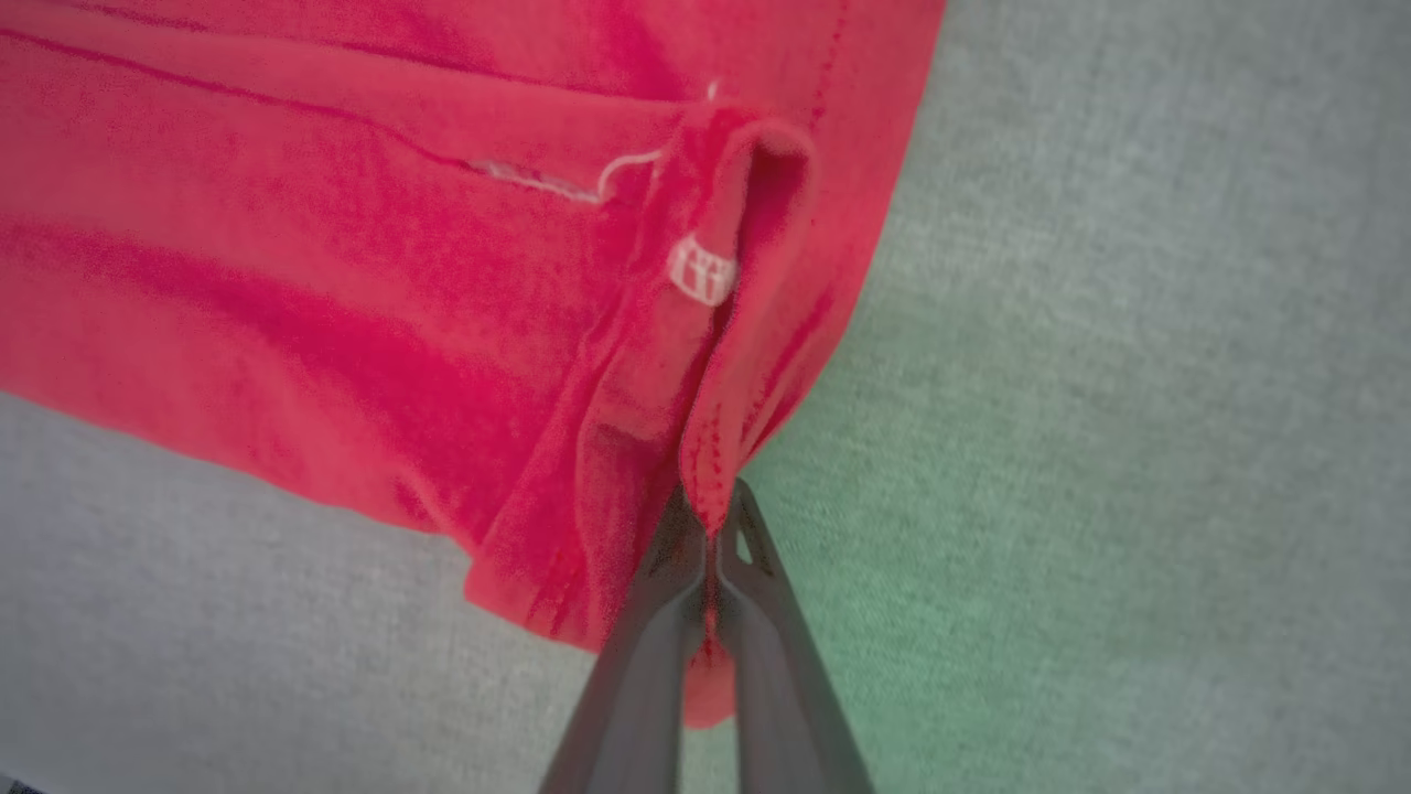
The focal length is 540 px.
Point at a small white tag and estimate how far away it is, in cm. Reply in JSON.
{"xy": [700, 271], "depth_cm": 8.3}
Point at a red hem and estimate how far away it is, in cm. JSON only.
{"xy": [710, 484], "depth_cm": 8.5}
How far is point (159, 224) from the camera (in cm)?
9.7
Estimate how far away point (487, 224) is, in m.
0.092
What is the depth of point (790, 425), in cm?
10.0
